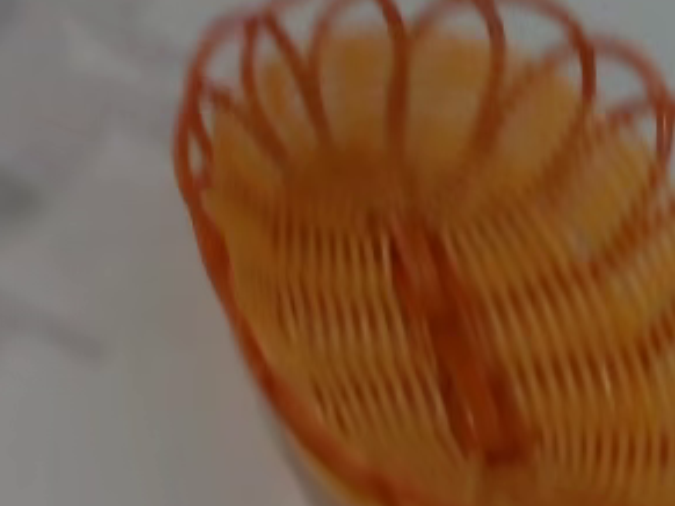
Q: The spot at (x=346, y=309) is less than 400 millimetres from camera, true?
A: yes
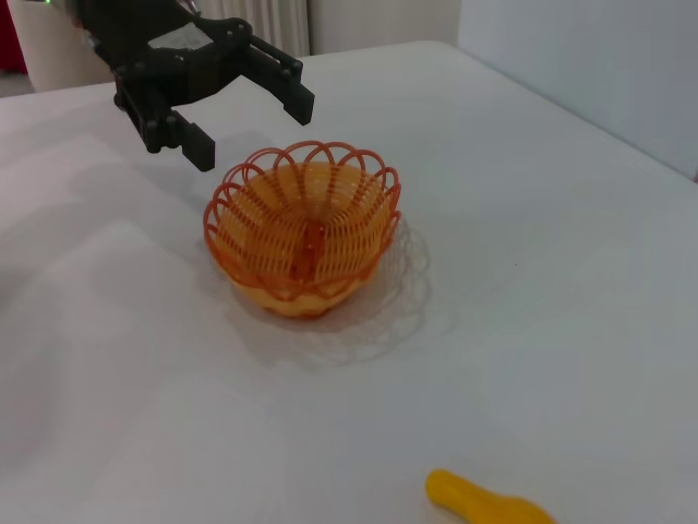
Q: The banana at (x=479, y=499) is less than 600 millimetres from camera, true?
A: yes
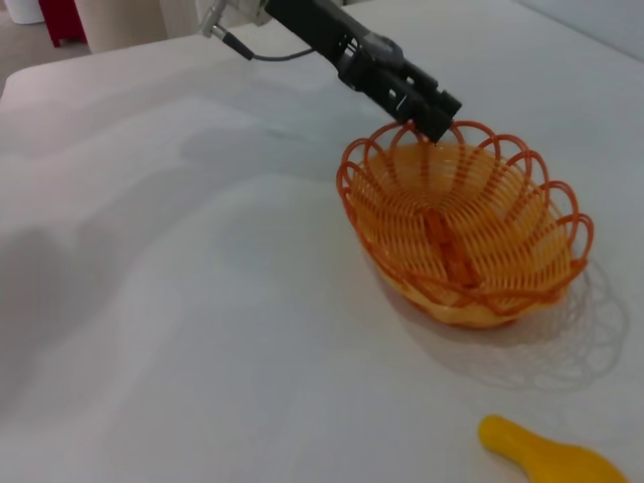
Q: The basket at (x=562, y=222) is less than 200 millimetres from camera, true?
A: no
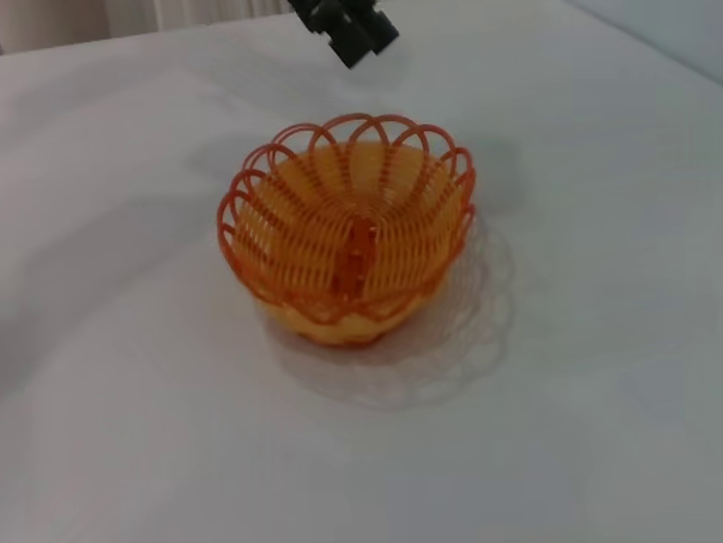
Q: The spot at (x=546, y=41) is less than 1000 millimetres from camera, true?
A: yes
